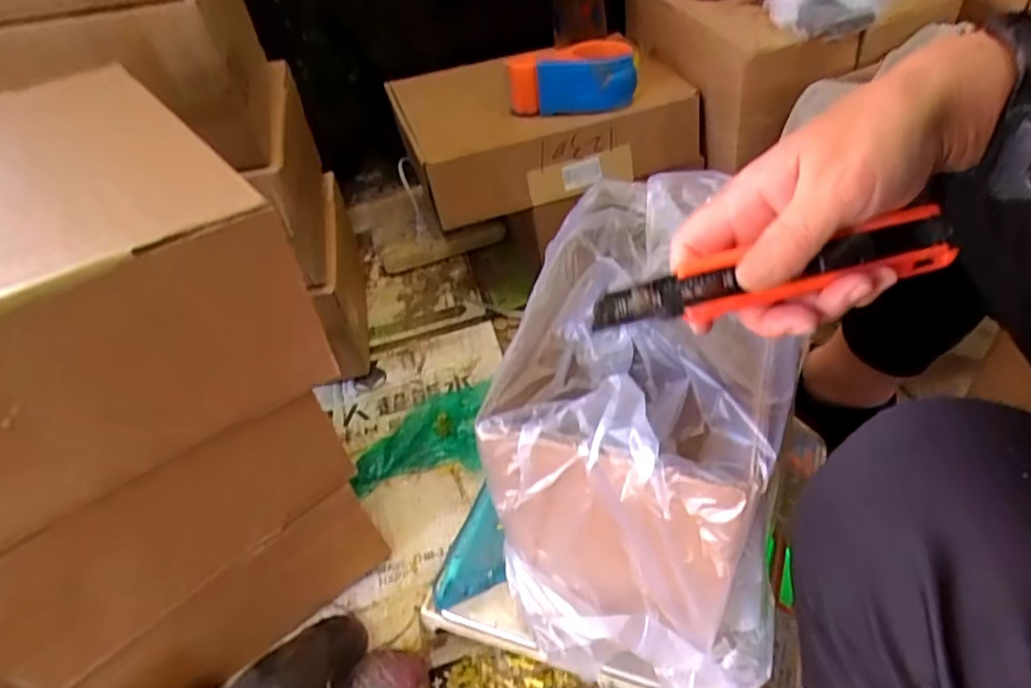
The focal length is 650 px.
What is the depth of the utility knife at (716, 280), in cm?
29.5
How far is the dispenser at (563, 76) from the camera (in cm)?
79.6
